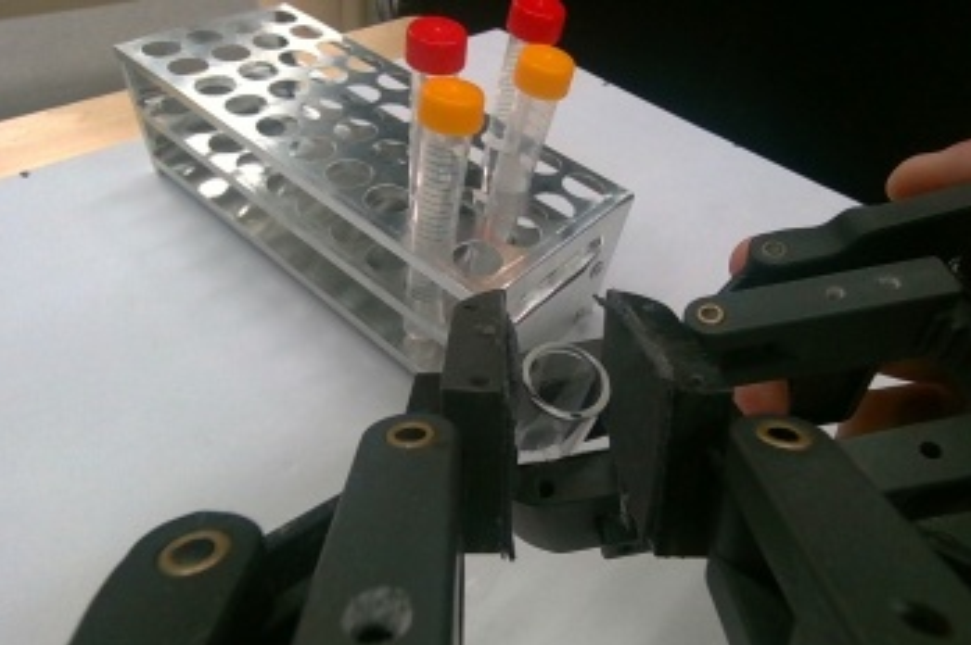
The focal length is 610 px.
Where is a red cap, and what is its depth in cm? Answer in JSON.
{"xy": [435, 34], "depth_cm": 19.9}
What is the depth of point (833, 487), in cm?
6.1
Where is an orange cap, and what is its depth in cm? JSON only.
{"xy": [546, 65], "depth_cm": 20.9}
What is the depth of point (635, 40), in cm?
112.8
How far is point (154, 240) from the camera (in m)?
0.310
